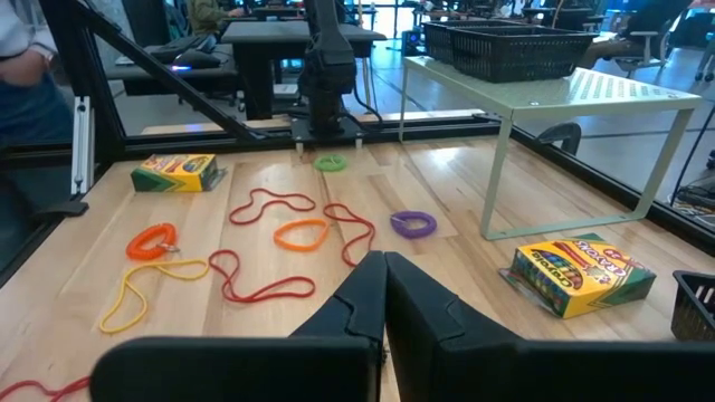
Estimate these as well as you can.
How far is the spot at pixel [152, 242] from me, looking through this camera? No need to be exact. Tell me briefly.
The spot at pixel [152, 242] sits 40 centimeters from the camera.
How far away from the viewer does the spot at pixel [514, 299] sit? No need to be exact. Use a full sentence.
The range from the camera to the spot at pixel [514, 299] is 33 centimeters.
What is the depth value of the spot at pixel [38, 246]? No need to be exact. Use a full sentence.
The scene depth at the spot at pixel [38, 246] is 40 centimeters.
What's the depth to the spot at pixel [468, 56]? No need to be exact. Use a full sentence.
The spot at pixel [468, 56] appears at a camera distance of 49 centimeters.
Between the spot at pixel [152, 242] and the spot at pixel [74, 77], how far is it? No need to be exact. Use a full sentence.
Taking depth into account, the spot at pixel [74, 77] and the spot at pixel [152, 242] are 32 centimeters apart.
